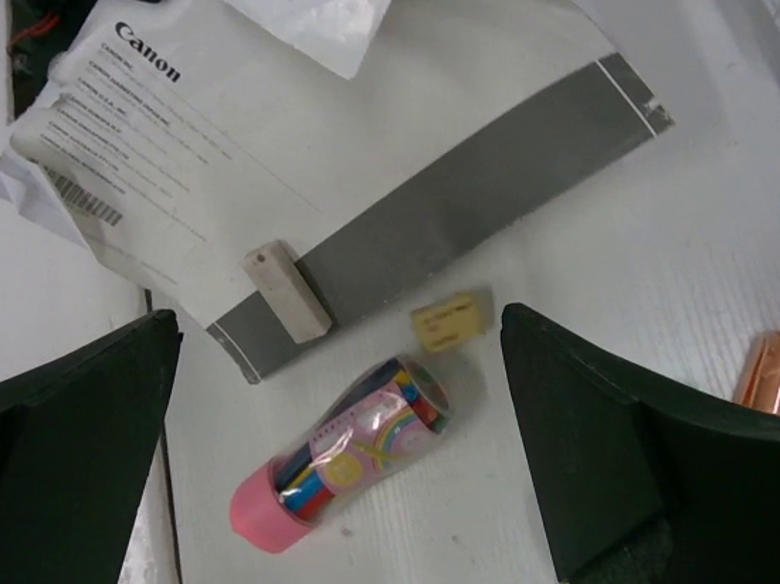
Operator: Exercise: find the lateral displacement from the fingertips to the small yellow block. Round it.
Robot: right by 5 centimeters
Operator: I want to know how far the dark grey strip @ (436, 230) is from the camera. Round it.
Robot: 27 centimeters
Operator: Need to know: does aligning with the dark grey strip @ (436, 230) require a leftward move of the jaws? (yes/no)
Robot: no
Operator: How much does the wrist need to advance for the fingertips to be even with the small yellow block? Round it.
Robot: 8 centimeters
